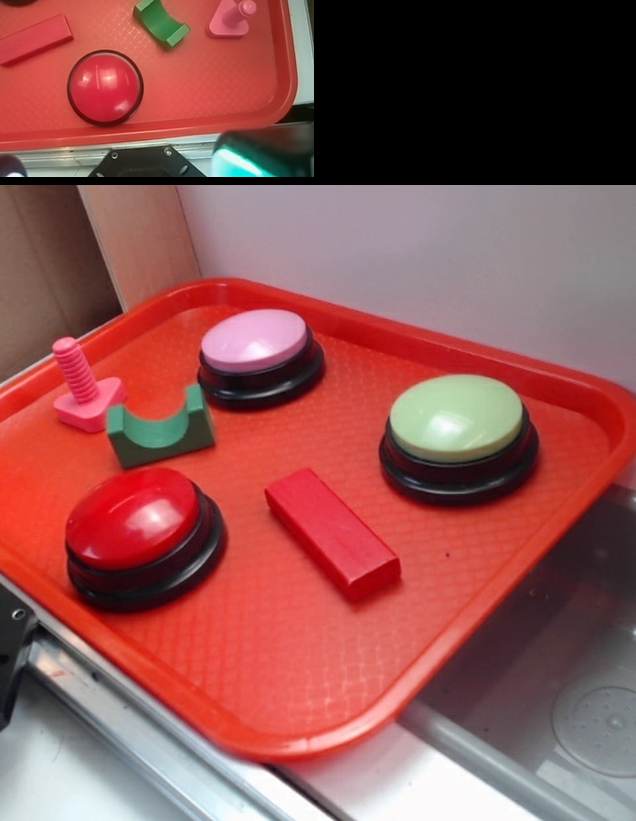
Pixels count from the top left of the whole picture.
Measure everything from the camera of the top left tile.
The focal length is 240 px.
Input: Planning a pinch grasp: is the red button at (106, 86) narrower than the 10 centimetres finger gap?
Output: Yes
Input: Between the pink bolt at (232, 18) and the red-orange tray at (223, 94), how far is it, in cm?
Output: 8.9 centimetres
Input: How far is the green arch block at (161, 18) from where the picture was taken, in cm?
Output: 28.1 centimetres
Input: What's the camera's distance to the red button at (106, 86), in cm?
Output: 25.0 centimetres
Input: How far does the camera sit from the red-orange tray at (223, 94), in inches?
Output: 11.4 inches
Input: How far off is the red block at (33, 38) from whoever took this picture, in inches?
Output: 10.8 inches
